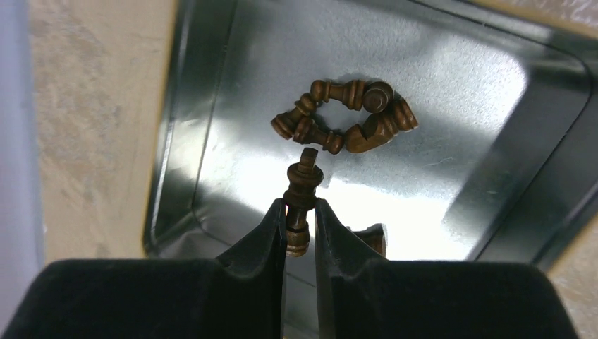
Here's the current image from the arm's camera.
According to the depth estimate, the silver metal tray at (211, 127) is 200 mm from the camera.
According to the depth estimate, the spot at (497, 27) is 138 mm from the camera.
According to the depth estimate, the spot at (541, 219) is 159 mm from the camera.
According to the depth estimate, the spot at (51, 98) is 237 mm from the camera.
